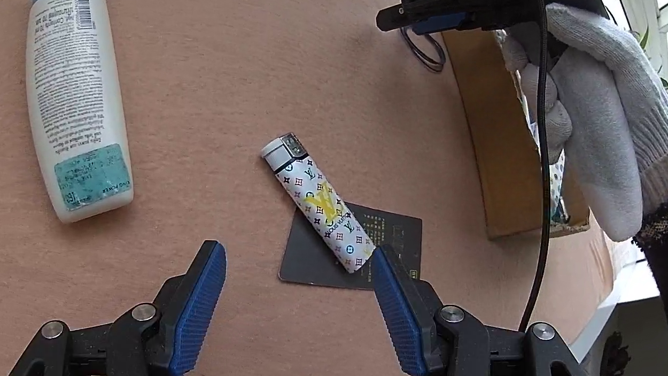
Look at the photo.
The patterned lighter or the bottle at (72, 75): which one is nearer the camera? bottle
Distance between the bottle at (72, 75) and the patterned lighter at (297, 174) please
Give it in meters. 0.120
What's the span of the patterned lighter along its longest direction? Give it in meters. 0.081
